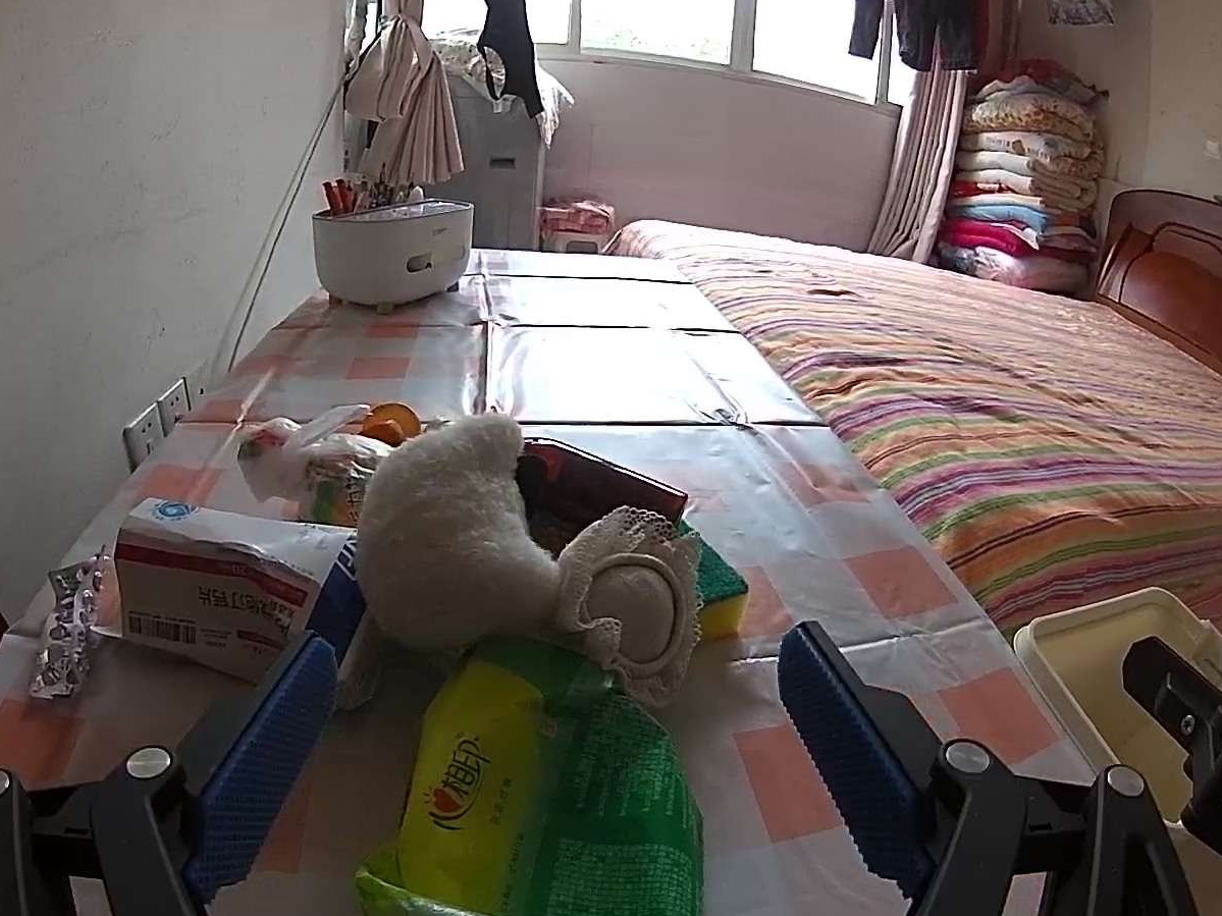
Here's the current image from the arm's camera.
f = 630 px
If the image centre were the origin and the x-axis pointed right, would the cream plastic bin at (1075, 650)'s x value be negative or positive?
positive
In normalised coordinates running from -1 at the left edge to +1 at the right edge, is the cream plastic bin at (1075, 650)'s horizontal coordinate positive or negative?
positive
